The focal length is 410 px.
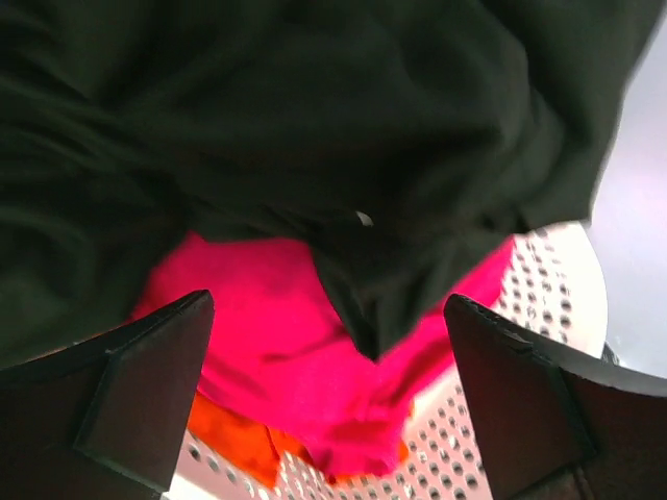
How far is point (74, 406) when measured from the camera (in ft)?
0.234

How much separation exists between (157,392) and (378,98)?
0.092 metres

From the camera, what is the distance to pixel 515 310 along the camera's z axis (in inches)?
11.62

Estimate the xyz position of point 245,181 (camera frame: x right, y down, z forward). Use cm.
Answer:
(-2.9, -2.4, 13.4)

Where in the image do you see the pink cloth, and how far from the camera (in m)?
(271, 344), 0.196 m

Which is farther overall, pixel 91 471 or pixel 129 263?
pixel 129 263

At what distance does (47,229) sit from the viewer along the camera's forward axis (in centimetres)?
12.4

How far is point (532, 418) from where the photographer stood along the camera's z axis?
0.086 m

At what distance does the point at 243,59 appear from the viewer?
0.340ft

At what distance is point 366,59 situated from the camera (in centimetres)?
10.1

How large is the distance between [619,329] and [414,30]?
40.6 centimetres

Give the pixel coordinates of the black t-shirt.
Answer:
(313,125)

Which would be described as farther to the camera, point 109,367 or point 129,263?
point 129,263

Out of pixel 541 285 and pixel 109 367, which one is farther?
pixel 541 285

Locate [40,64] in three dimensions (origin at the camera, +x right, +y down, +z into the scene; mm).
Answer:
(-76, -49, 104)

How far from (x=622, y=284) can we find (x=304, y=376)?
1.038ft

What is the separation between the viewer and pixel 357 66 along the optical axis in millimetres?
101

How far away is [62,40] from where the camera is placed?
0.099 m

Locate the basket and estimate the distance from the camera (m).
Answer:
[542,292], 0.279 m

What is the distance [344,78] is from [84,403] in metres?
0.091
